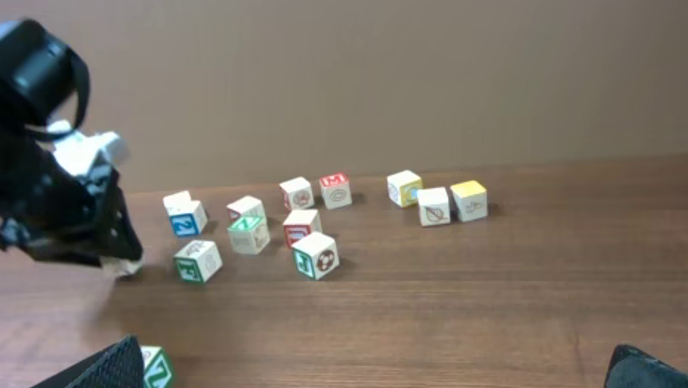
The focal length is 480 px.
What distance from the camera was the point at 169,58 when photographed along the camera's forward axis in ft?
2.056

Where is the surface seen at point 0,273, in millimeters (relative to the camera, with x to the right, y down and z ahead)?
(-388, 90, 566)

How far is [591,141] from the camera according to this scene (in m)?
0.576

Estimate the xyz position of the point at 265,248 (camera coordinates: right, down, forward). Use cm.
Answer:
(-8.2, 5.7, 51.7)

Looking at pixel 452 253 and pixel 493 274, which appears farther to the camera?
pixel 452 253

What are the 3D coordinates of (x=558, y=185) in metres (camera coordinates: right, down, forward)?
(0.248, -0.009, 0.538)

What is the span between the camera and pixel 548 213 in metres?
0.485

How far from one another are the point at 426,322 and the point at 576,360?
4.31 inches

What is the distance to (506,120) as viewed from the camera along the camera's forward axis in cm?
58.4

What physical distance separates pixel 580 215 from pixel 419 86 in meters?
0.241

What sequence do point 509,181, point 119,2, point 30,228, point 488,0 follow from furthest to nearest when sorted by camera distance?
1. point 119,2
2. point 509,181
3. point 488,0
4. point 30,228

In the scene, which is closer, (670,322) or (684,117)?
(670,322)

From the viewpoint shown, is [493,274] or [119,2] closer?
[493,274]

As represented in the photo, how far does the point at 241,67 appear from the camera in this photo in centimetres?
61.4

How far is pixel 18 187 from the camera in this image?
14.73 inches

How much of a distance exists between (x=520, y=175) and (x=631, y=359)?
52.4 cm

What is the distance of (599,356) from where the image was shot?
0.313 metres

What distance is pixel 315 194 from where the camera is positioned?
0.615m

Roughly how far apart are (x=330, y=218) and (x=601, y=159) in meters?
0.346

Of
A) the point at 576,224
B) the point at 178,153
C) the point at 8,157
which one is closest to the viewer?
the point at 8,157

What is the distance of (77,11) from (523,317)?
628 millimetres

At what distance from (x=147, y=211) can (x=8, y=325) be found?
0.733 ft

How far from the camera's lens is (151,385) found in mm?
341
